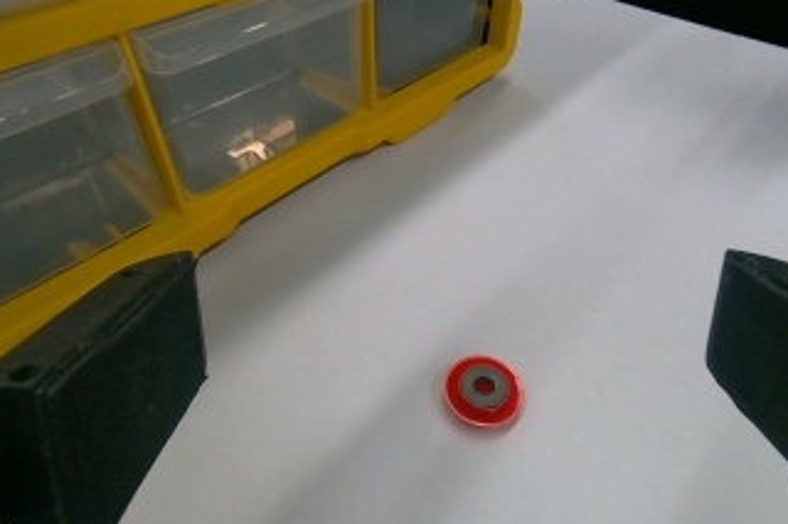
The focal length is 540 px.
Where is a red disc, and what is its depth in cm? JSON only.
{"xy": [483, 387], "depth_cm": 19.9}
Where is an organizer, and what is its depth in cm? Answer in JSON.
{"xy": [129, 84], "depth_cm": 18.5}
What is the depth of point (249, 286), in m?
0.24
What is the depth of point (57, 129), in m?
0.18
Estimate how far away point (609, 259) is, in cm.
25.7
